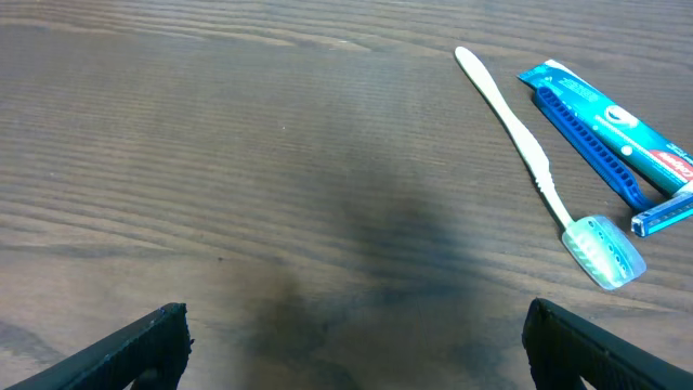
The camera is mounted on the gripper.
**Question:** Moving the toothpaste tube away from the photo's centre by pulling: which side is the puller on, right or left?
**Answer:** right

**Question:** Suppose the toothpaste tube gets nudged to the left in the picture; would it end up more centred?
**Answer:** yes

